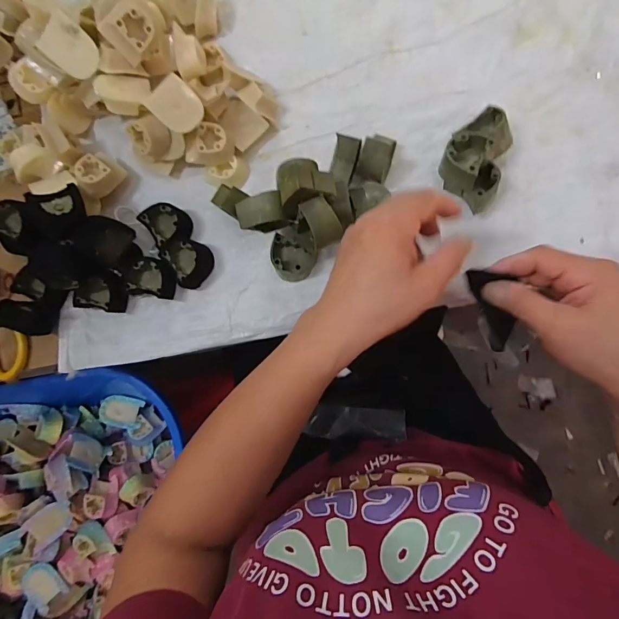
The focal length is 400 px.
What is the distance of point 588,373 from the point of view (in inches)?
10.62

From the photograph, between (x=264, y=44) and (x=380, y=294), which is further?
(x=264, y=44)

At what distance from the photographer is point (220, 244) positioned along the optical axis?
1.443 ft

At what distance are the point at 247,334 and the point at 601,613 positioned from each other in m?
0.337

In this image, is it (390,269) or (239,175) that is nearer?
(390,269)

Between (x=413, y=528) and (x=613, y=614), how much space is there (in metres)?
0.094

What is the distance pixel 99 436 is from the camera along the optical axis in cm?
58.8

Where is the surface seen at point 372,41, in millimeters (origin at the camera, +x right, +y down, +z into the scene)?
(68, -289, 430)

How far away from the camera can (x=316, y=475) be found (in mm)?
407

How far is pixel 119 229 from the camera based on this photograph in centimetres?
41.2

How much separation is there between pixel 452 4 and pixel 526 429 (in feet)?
3.172

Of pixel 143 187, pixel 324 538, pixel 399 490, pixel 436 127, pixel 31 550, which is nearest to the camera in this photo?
pixel 324 538

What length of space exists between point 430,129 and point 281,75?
0.174 m

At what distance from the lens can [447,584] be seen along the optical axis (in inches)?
8.03

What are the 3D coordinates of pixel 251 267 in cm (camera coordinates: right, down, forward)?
(-6.3, -4.5, 42.9)

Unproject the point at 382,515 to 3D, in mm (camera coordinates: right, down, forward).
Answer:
(44, 125, 241)

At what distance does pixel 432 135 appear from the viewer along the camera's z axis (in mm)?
417

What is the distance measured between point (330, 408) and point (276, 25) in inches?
17.25

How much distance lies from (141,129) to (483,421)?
0.500 metres

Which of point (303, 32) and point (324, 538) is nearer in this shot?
point (324, 538)

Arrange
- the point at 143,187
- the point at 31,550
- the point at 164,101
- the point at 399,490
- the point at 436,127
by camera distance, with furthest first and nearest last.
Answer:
the point at 31,550 > the point at 143,187 > the point at 436,127 > the point at 164,101 > the point at 399,490

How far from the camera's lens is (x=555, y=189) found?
1.292 ft

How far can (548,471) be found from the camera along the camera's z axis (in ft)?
3.293
